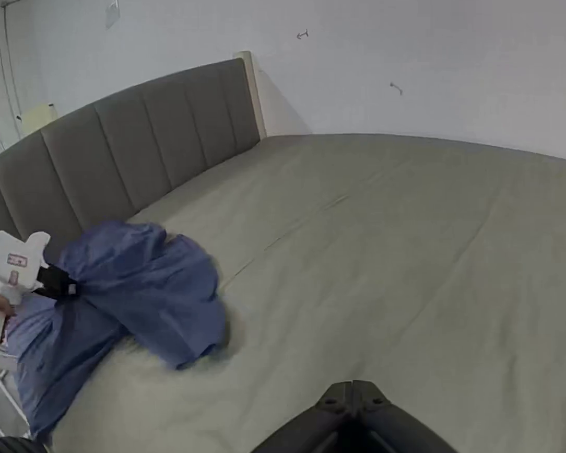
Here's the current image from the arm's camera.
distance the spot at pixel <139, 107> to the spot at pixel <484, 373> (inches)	39
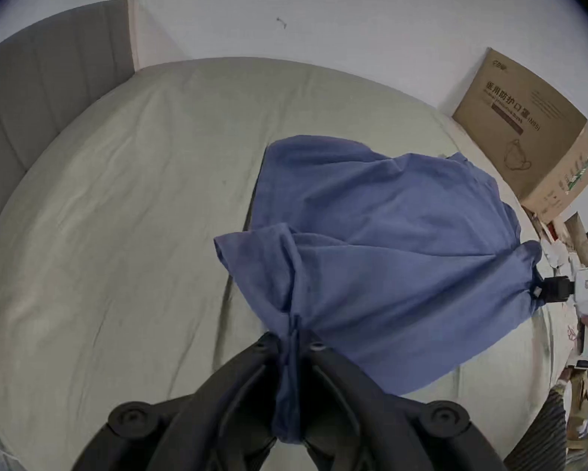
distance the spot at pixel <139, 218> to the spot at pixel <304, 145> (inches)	8
